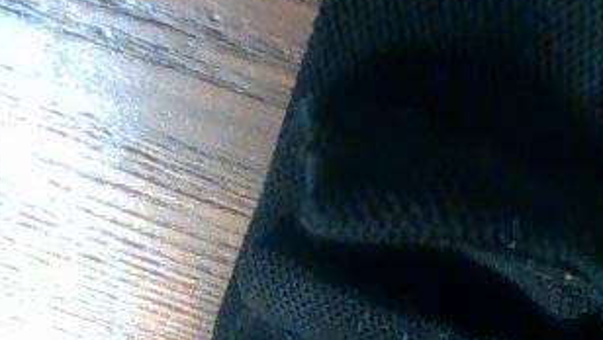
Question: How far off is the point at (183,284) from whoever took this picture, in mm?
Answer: 89 mm

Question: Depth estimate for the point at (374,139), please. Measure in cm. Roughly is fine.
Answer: 7 cm

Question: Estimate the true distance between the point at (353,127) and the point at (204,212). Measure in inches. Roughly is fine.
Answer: 1 in

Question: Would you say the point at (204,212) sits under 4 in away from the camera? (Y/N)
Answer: Y

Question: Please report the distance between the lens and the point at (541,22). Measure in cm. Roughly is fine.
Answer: 6 cm

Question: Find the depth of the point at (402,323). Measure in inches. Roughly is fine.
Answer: 3 in

